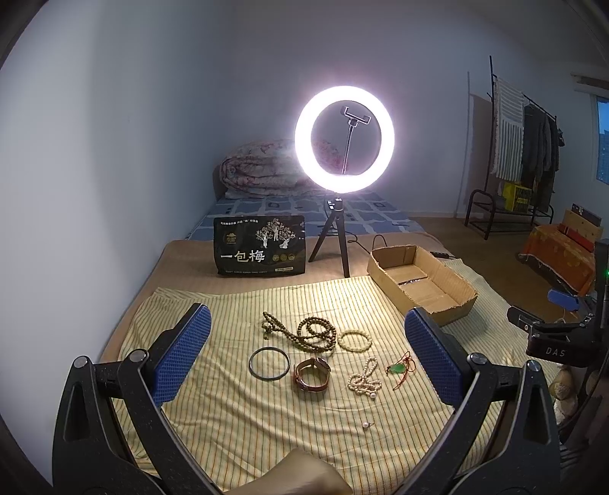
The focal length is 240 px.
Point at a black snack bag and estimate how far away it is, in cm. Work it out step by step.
Location: (250, 246)
Opposite edges: (214, 246), (305, 245)
Apparent size = √((305 − 214)² + (246 − 245)²) = 91 px
Physical size ≈ 23.3 cm
Distance from the camera = focal length × physical size ÷ apparent size = 240 × 23.3 ÷ 91 = 61.5 cm
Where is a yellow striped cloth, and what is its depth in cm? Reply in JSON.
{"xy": [239, 423], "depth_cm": 24.7}
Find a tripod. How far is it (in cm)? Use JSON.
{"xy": [337, 212], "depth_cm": 58.6}
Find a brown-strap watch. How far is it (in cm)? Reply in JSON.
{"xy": [318, 363], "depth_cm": 33.9}
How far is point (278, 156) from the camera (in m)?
1.238
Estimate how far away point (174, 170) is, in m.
0.737
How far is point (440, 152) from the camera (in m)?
1.790
